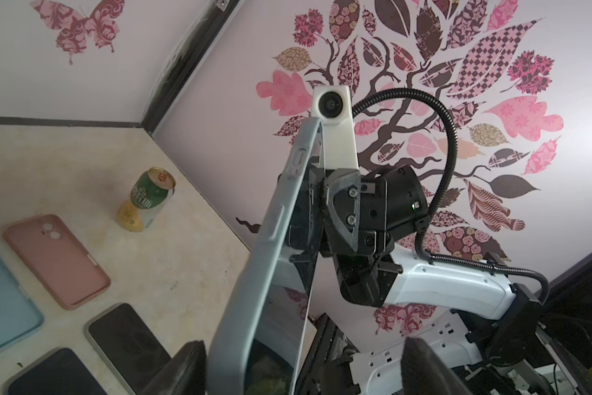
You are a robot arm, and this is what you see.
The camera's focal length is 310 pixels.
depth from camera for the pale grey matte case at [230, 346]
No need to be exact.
0.08 metres

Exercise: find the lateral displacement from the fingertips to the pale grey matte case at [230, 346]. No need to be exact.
left 0.02 metres

